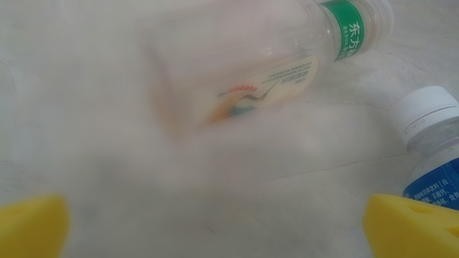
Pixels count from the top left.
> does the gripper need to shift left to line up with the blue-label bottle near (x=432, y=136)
Nope
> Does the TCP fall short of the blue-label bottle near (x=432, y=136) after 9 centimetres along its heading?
Nope
